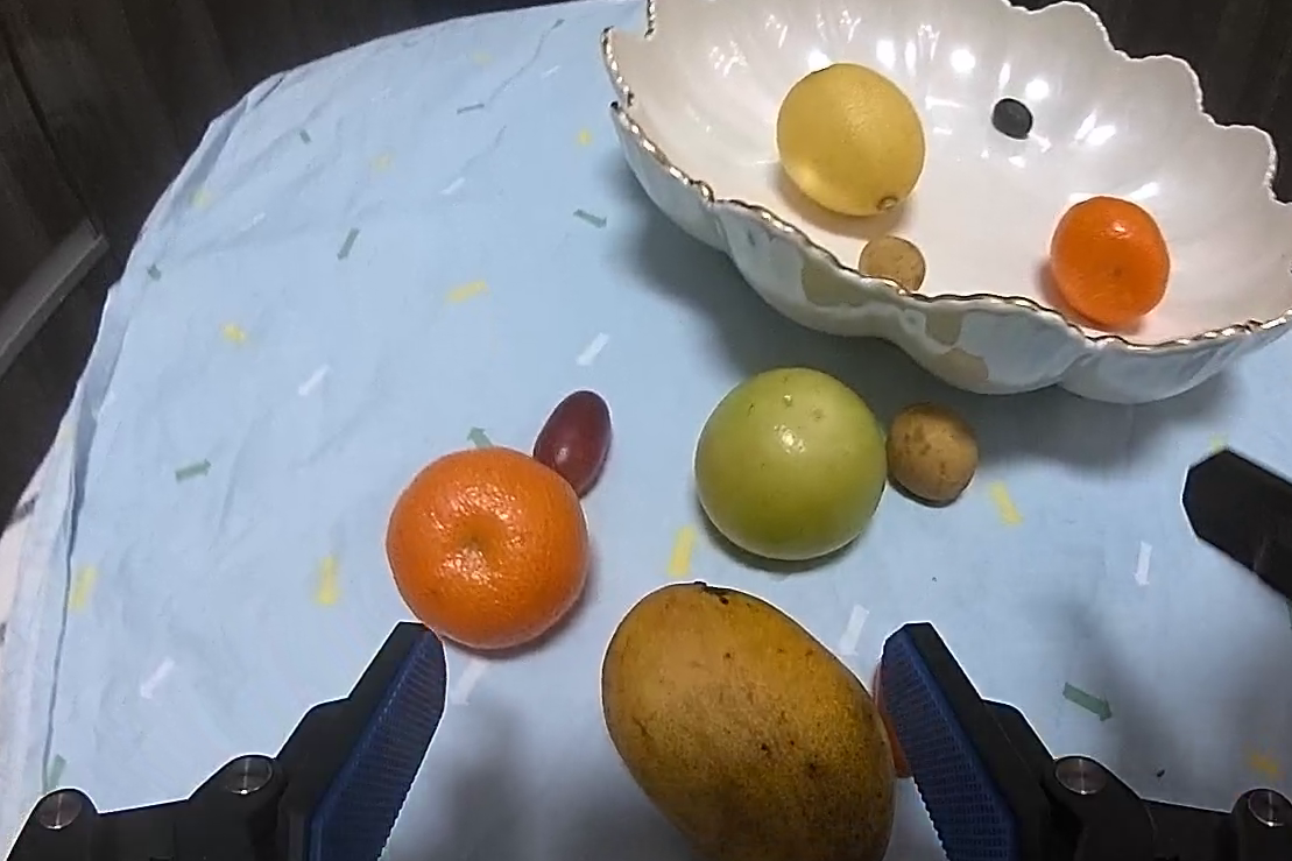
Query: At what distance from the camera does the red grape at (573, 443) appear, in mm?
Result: Around 190mm.
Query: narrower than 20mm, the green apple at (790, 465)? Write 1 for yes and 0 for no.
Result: 0
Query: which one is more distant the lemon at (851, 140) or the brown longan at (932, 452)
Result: The lemon, by depth.
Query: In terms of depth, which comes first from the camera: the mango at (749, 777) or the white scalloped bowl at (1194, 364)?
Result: The mango.
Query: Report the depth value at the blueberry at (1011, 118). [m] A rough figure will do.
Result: It's about 0.29m away.
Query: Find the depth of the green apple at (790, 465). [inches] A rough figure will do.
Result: I'd say 6in.
